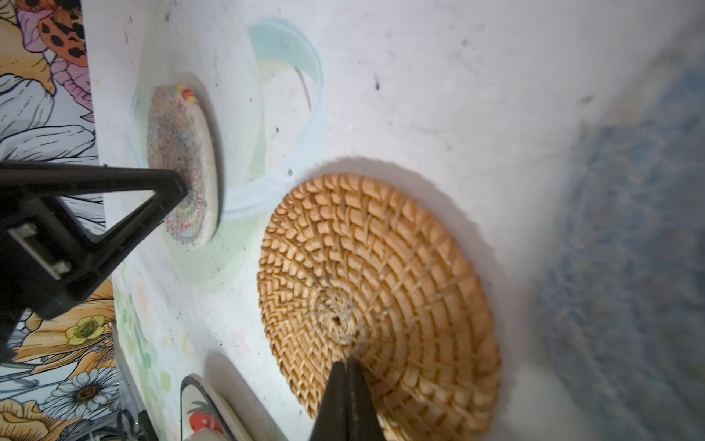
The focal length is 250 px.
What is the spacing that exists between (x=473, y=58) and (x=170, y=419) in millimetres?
452

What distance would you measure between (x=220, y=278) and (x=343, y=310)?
112mm

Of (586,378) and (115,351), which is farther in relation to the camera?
(115,351)

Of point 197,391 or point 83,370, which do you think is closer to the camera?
point 197,391

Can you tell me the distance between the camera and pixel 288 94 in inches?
4.10

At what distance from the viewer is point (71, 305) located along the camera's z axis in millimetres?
122

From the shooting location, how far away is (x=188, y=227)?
0.549 feet

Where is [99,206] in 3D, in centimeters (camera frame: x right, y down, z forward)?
(-43.7, -4.5, 43.7)

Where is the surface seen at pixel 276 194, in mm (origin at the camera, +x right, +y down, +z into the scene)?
(-33, -17, 118)

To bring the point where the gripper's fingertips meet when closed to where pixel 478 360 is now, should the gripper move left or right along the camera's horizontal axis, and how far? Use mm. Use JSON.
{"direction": "right", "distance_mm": 37}

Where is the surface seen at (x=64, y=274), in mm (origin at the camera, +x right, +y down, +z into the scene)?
(-136, 18, 119)

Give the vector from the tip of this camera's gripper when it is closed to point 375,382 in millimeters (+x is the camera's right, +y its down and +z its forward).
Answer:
(12, -1, -6)

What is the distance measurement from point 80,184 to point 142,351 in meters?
0.351

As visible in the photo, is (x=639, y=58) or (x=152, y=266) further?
(x=152, y=266)

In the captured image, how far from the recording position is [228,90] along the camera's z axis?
13.0 centimetres

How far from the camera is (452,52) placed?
0.065 metres

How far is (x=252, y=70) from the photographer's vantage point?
0.381ft

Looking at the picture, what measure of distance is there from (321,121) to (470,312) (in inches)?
3.13

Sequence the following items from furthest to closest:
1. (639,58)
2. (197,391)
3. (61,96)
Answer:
1. (61,96)
2. (197,391)
3. (639,58)

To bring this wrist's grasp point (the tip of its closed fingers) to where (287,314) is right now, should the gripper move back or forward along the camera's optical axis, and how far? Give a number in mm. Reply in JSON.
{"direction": "forward", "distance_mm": 21}

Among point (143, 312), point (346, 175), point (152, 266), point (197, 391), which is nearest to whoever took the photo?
point (346, 175)

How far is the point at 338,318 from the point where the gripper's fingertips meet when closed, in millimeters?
20

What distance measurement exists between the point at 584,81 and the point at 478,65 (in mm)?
22

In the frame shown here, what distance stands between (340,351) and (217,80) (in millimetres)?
144

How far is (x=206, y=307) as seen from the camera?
19.0 centimetres

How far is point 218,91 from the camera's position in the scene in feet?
0.447

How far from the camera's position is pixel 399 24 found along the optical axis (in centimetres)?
7.2
